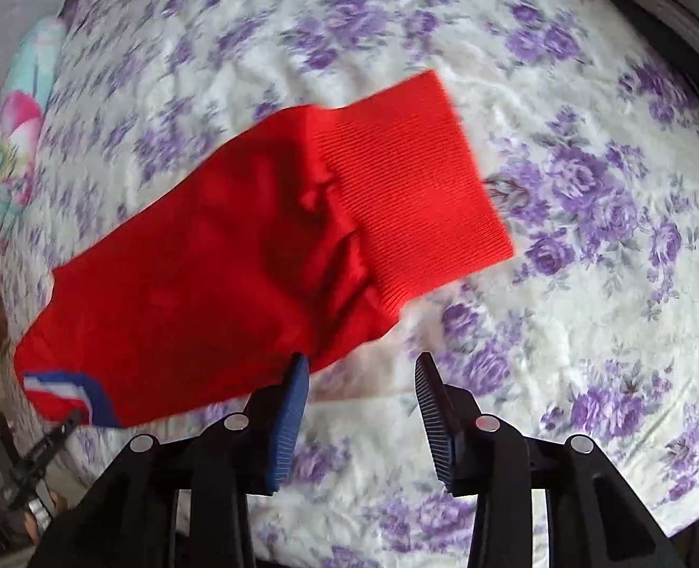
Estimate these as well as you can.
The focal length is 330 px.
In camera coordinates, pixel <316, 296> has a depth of 0.138 meters.
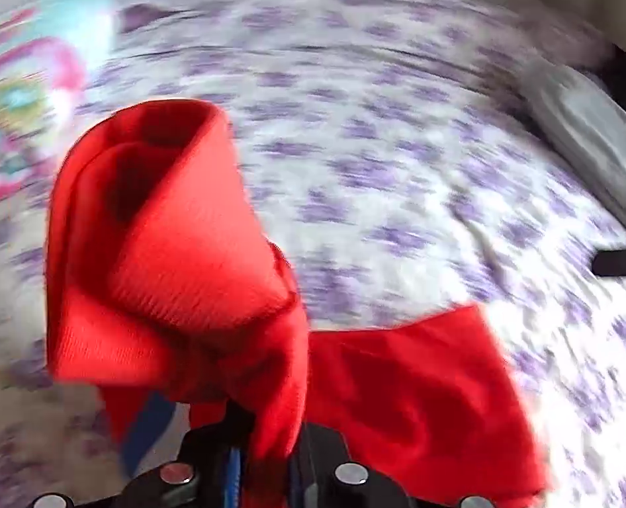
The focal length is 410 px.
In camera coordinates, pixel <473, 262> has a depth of 0.353 meters.
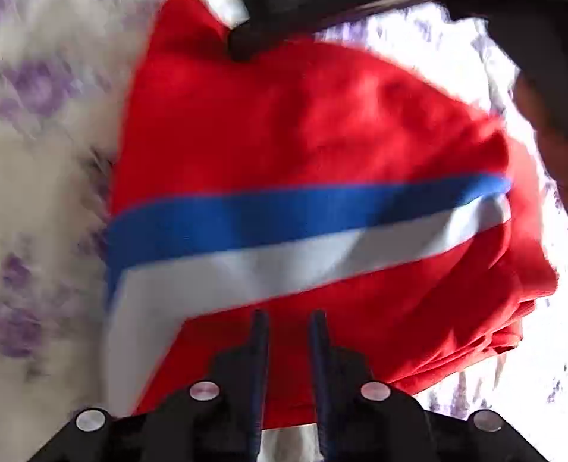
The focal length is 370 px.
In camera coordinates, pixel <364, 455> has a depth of 0.061 meters.
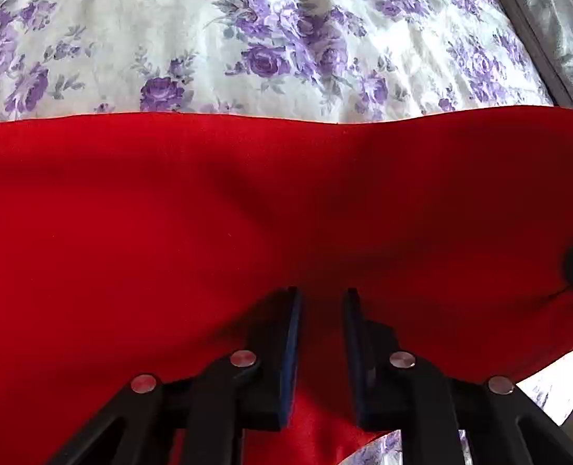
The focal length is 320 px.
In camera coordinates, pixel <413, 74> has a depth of 0.157 meters.
